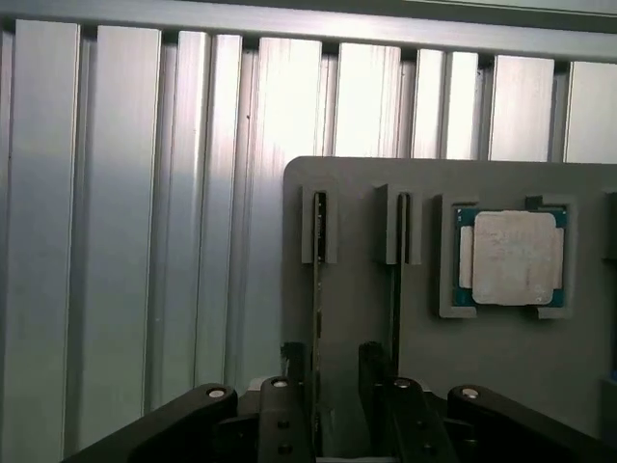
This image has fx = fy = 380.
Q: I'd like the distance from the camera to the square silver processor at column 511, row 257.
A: 17.2 centimeters.
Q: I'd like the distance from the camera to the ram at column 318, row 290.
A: 17.2 centimeters.
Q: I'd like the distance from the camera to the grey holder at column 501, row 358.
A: 18.7 centimeters.
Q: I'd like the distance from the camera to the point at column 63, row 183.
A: 18.6 centimeters.
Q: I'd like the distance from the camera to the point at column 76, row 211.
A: 18.7 centimeters.
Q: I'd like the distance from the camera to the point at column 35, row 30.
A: 18.4 centimeters.
